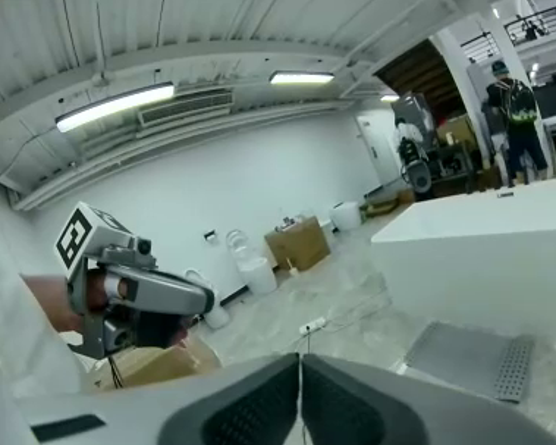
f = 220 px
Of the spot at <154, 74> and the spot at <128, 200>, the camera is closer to the spot at <154, 74>.
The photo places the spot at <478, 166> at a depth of two hundred sixty-five centimetres.
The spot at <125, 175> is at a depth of two hundred ninety-nine centimetres.
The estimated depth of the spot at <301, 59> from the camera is two hundred ninety-nine centimetres.
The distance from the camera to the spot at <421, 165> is two hundred seventy-six centimetres.
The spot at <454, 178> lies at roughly two hundred eighty-seven centimetres from the camera.
